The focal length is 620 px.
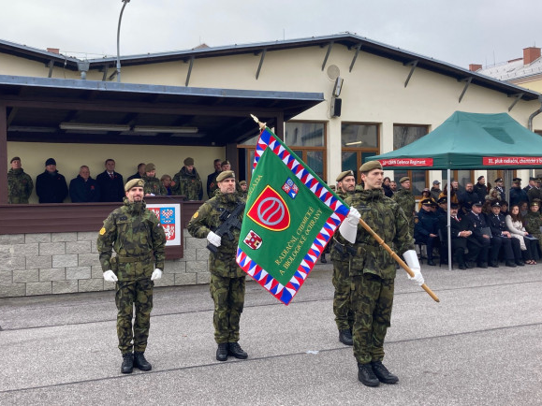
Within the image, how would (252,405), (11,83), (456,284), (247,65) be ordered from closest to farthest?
(252,405), (11,83), (456,284), (247,65)

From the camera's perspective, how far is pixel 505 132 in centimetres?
1556

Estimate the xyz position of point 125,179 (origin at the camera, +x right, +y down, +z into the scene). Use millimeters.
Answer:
(-3518, -579, 14897)

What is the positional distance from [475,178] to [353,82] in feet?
19.6

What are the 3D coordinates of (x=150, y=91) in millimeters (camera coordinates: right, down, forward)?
(-2061, -1910, 10504)

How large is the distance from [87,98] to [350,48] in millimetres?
10356

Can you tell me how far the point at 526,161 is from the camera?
1448 centimetres

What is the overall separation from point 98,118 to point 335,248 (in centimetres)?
781

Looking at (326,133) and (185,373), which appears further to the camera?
(326,133)

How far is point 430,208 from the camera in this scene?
14514 millimetres

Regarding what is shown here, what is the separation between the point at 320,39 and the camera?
58.9 feet

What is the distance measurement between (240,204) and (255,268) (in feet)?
4.03

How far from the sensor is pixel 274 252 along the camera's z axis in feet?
18.4

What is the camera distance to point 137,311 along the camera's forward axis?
6.14m

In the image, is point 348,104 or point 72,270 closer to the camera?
point 72,270

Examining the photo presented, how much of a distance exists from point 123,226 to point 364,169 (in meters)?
2.42

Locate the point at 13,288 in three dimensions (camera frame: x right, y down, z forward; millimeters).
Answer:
(-4136, 1377, 9794)

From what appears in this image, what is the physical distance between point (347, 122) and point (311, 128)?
127 centimetres

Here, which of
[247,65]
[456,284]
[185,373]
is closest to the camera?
[185,373]

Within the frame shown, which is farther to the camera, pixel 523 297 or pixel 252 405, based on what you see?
pixel 523 297

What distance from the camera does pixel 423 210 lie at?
14642 millimetres

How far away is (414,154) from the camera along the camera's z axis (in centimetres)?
1420

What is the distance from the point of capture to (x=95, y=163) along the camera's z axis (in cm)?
1473
